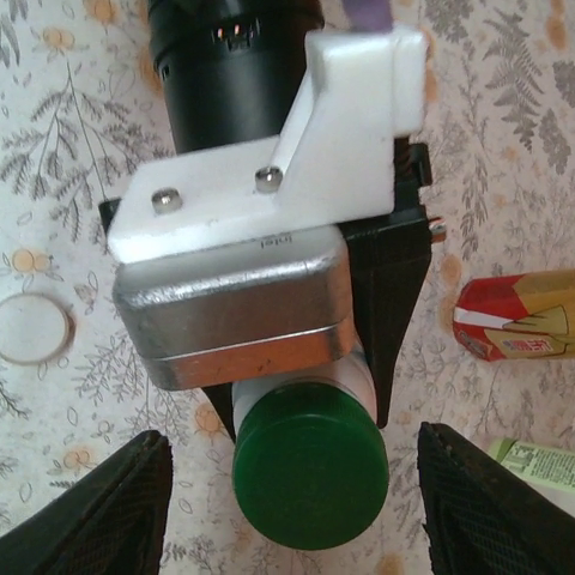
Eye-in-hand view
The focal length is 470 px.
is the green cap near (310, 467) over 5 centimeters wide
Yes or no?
No

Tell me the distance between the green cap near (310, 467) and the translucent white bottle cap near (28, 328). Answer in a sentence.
The direct distance between the green cap near (310, 467) and the translucent white bottle cap near (28, 328) works out to 20.2 centimeters.

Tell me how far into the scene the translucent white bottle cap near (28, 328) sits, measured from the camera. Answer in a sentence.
The camera is separated from the translucent white bottle cap near (28, 328) by 25.1 centimeters.

